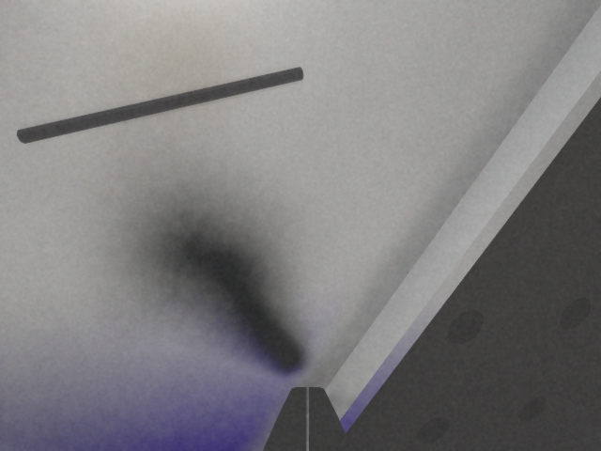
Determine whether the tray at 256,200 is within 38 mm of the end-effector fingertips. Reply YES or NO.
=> NO
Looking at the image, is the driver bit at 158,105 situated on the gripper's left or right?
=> The answer is left.
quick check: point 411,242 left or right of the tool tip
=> Confirmed: right.
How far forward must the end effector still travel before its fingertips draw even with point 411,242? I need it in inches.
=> Around 0.6 in forward.
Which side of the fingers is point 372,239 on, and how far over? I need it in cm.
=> Estimate: 2.0 cm right.
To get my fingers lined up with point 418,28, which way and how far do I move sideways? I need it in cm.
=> Approximately 2.7 cm right.
